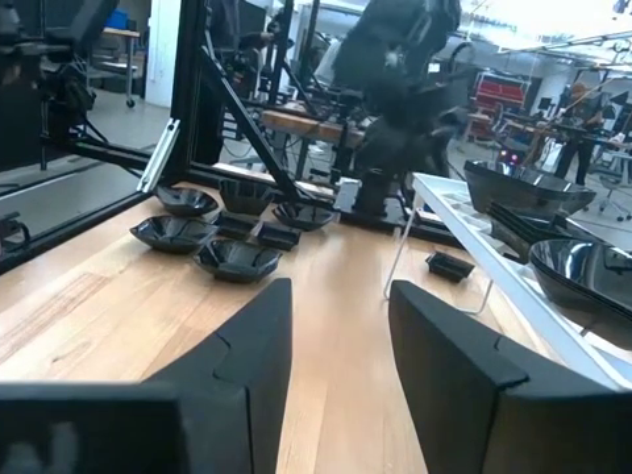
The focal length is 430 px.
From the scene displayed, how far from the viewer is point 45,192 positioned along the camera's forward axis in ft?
8.16

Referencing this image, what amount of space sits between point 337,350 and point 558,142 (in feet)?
13.97

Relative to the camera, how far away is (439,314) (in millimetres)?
84

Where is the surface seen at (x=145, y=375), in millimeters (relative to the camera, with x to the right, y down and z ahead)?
(-131, 106, 321)

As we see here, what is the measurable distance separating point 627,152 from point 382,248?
4230 millimetres

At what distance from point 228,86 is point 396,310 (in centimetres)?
69.4

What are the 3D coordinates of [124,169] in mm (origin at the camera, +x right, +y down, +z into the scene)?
(-390, -138, 851)

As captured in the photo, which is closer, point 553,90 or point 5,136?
point 5,136

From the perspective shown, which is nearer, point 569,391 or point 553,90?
point 569,391

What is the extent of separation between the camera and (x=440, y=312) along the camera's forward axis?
0.280 ft

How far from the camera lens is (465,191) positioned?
1.581 feet

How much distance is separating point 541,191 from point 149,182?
59.0 cm

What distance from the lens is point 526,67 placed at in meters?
3.85

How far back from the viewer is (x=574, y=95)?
3840mm

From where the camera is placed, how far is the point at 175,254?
1.682 feet

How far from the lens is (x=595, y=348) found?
8.58 inches

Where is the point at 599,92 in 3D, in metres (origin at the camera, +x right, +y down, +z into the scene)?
(2.472, -1.259, 3.809)

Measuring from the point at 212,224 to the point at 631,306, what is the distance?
48.7cm

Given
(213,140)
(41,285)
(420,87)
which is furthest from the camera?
(213,140)

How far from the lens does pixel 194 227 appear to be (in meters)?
0.56

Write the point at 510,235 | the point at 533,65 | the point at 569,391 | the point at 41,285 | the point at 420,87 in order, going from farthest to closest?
the point at 533,65 → the point at 420,87 → the point at 41,285 → the point at 510,235 → the point at 569,391

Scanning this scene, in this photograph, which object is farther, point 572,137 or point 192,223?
point 572,137
